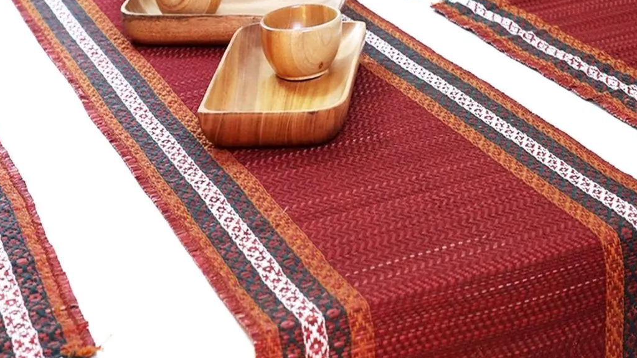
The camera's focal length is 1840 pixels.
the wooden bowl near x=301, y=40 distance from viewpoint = 1.64 metres.
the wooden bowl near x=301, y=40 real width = 0.08 metres.
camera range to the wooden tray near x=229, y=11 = 1.85 metres.
